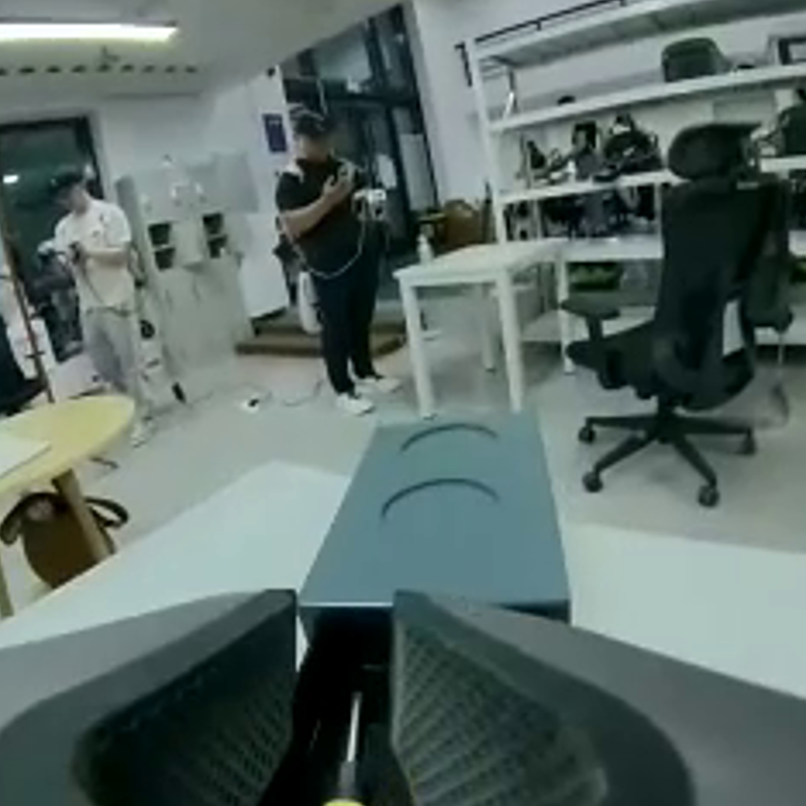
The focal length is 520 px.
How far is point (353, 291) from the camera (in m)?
2.756
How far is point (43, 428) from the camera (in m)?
1.168
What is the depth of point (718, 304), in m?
1.342
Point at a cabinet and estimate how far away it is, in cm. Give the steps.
Location: (442, 501)
Opposite edges: (331, 522), (555, 510)
Apparent span = √((555 − 331)² + (522 − 510)²) = 224 px
Physical span ≈ 14.6 cm
Depth = focal length × physical span ÷ apparent span = 520 × 14.6 ÷ 224 = 33.9 cm
